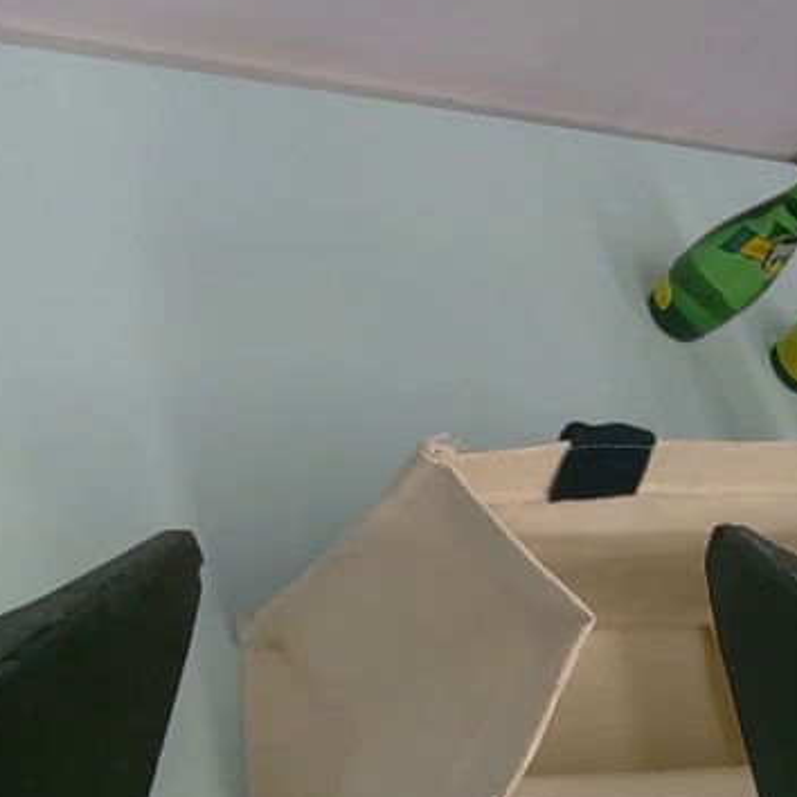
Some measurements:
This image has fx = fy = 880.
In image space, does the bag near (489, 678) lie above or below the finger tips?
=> below
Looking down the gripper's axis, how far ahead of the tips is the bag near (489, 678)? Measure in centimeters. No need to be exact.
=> 5
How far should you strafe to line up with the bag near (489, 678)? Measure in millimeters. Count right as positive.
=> 12
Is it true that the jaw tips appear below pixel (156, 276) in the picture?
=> yes
